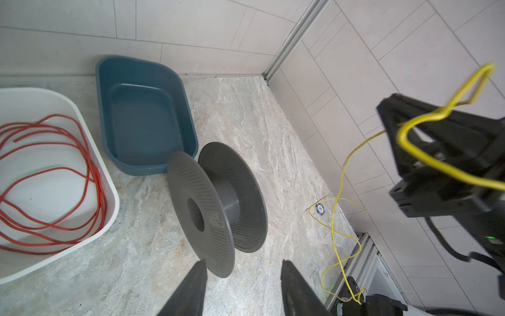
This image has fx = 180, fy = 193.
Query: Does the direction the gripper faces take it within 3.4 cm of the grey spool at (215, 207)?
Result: no
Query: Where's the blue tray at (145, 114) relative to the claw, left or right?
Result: The blue tray at (145, 114)? left.
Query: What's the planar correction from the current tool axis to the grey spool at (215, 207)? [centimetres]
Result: Move 3.3 cm left and 5.2 cm down.
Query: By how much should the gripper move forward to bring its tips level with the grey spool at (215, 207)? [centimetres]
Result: Around 11.4 cm forward.
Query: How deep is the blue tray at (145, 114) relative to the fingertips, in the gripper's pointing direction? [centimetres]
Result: 36.5 cm ahead.
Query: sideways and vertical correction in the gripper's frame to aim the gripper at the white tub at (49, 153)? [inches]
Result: Shift 13.0 in left and 1.0 in down.
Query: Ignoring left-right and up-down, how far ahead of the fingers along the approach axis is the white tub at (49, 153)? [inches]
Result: Looks like 8.7 in.
